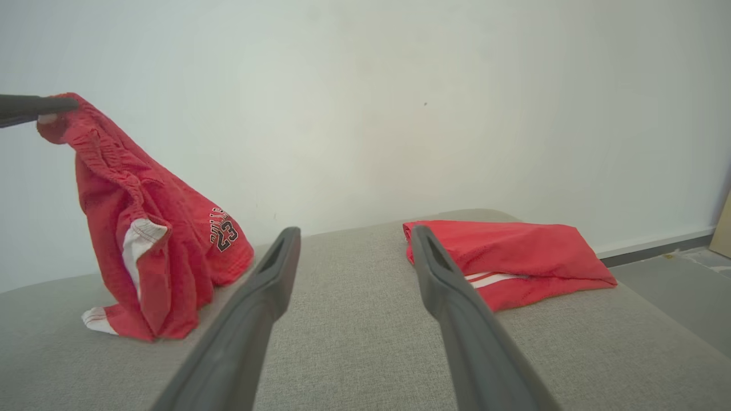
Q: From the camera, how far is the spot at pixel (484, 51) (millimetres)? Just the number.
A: 563
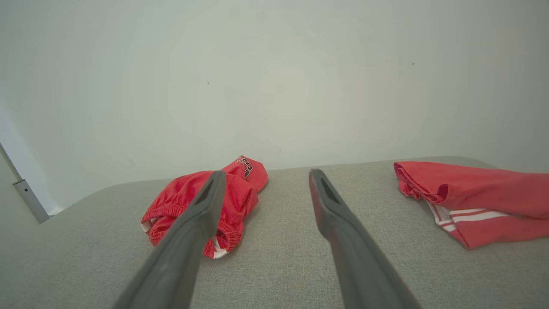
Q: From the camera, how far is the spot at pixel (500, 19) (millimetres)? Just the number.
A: 445
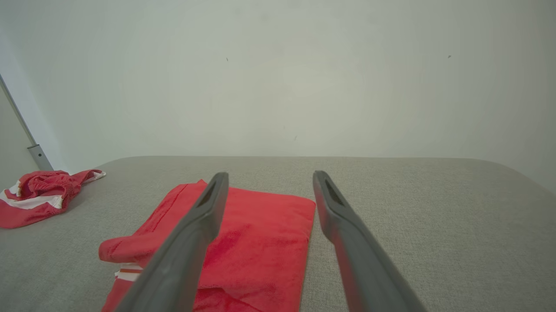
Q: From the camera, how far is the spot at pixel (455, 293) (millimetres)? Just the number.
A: 189
